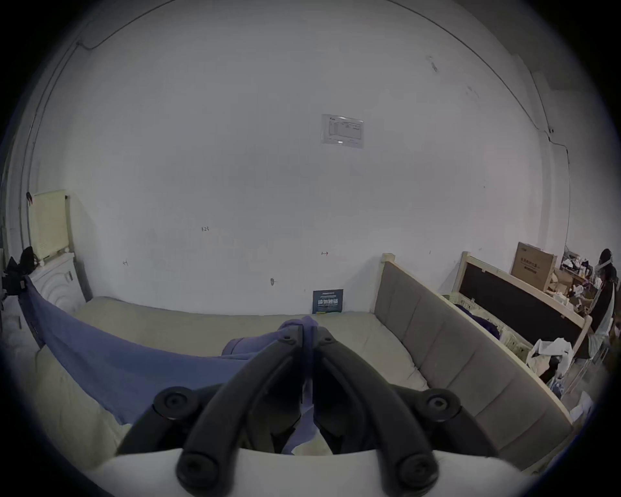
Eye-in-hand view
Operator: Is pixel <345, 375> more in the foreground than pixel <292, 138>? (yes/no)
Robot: Yes.
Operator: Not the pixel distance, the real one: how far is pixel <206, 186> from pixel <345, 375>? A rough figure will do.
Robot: 932 millimeters.
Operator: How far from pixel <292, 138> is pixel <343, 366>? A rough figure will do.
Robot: 904 millimeters.
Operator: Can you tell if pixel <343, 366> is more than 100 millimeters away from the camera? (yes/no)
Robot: No.
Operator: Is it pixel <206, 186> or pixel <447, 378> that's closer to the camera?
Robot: Pixel <447, 378>.
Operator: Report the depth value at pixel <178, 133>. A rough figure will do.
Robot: 648 millimeters.
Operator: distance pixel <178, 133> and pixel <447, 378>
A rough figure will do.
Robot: 1520 millimeters.
